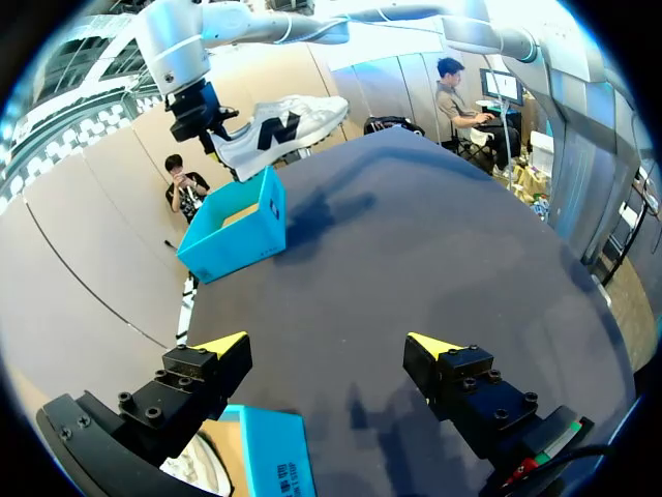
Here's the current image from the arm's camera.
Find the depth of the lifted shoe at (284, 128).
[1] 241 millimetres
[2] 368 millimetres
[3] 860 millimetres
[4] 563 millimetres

2

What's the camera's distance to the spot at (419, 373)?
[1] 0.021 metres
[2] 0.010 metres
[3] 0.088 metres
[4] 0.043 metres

3

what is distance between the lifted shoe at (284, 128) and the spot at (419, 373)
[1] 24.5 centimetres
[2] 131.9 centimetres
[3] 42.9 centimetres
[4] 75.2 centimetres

3

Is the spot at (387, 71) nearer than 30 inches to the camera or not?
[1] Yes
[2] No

2

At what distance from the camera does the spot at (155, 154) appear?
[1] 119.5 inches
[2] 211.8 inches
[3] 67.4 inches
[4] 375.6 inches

3

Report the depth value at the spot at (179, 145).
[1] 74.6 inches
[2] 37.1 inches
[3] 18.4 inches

1

